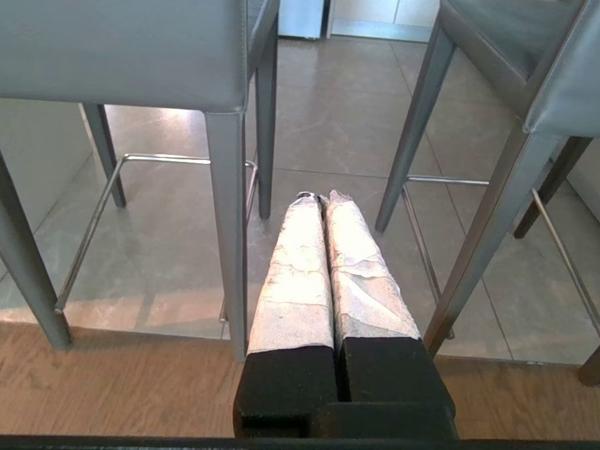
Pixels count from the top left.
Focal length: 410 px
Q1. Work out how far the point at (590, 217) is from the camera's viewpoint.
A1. ~120.9 cm

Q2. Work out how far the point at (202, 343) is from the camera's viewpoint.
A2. ~81.7 cm

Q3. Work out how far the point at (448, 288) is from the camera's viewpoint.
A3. ~66.8 cm

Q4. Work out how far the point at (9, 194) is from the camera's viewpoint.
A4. ~54.4 cm

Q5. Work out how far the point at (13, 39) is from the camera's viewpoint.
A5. ~37.5 cm

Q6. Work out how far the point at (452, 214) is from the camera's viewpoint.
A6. ~118.5 cm

